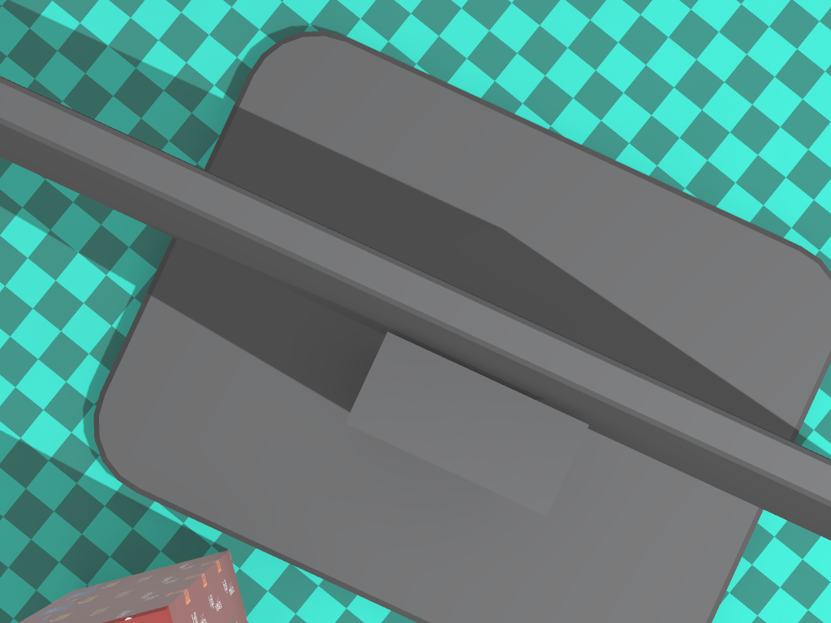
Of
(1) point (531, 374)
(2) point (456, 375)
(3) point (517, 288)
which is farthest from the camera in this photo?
(3) point (517, 288)

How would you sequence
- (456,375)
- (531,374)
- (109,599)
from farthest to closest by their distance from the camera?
(109,599), (456,375), (531,374)

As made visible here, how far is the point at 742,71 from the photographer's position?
40.52 inches

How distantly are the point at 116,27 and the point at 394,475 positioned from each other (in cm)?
18.0

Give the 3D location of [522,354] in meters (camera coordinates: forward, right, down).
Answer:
(0.567, 0.020, 0.008)

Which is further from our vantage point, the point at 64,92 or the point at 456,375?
the point at 64,92

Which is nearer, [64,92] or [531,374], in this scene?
[531,374]

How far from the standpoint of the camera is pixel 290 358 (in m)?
1.015

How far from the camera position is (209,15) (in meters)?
1.028

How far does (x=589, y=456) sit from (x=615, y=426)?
0.309 m

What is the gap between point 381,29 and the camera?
102.9 centimetres

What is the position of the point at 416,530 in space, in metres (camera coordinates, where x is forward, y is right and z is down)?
(1.014, 0.000, 0.074)

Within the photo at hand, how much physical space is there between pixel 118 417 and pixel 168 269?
0.053m

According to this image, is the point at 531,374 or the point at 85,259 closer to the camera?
the point at 531,374

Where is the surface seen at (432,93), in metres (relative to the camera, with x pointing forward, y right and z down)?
(1.018, 0.006, -0.074)

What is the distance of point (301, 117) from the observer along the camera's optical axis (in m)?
1.018

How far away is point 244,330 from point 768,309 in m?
0.177

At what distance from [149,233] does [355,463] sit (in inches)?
4.16

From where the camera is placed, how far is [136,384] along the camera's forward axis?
101.5cm

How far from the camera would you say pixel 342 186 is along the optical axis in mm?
1017

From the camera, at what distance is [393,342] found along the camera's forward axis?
2.446 ft

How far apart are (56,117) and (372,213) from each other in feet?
1.483

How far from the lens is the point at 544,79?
3.375ft
